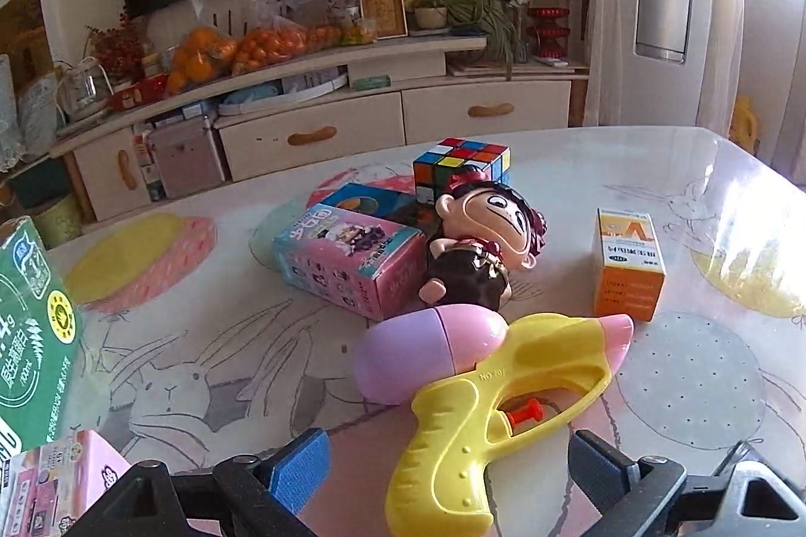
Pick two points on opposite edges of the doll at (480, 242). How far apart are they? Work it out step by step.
Real size ≈ 5.5 cm
Opposite edges: (440, 235), (539, 253)
Apparent size = √((539 − 440)² + (253 − 235)²) = 101 px
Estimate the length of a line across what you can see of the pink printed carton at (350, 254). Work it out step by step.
Real size ≈ 5.0 cm
Opposite edges: (335, 303), (363, 214)
Apparent size = √((363 − 335)² + (303 − 214)²) = 93 px
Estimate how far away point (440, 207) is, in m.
0.227
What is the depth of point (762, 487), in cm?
6.8
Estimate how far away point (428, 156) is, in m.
0.270
